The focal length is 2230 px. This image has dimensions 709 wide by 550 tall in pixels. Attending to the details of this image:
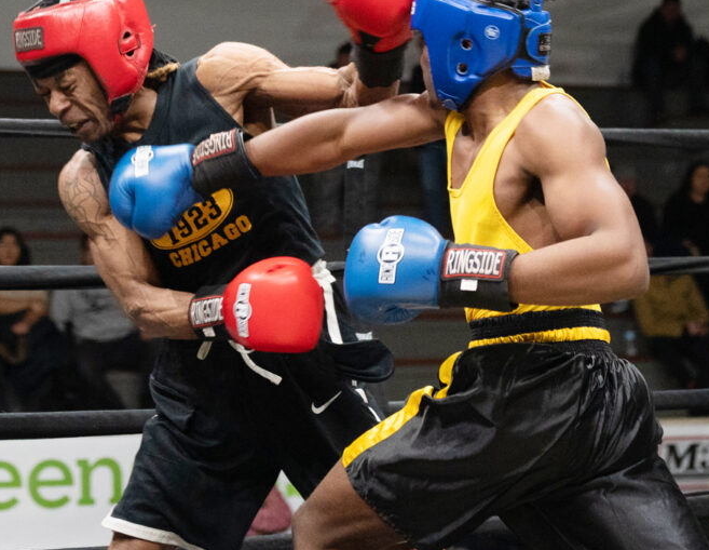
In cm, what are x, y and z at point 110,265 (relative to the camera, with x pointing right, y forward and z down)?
(-46, 419, -2)

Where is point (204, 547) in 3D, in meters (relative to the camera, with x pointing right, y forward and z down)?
(-0.28, 4.17, 0.51)

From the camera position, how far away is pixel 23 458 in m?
5.50

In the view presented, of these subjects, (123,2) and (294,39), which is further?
(294,39)

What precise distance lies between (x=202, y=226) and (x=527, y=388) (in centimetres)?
92

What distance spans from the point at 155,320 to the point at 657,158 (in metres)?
8.86

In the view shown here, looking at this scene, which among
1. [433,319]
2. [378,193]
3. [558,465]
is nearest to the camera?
[558,465]

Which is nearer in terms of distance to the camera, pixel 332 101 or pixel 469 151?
pixel 469 151

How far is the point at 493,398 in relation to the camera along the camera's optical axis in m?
3.39

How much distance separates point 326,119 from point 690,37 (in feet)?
32.0

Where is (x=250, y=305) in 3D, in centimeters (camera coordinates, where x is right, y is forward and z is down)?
(-17, 370, 5)

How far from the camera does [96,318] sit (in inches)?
295

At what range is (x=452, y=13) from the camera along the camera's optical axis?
3.39 m

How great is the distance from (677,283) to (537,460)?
617cm

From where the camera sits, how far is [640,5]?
588 inches

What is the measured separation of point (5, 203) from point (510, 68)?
7584mm

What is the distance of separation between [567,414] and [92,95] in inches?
46.0

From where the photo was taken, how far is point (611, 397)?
11.2ft

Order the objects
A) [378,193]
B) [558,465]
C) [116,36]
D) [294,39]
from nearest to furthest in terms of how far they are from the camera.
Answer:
[558,465], [116,36], [378,193], [294,39]

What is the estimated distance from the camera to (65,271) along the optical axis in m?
4.54

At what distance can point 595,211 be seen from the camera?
3.13m

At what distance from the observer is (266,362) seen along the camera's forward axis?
4.10 m
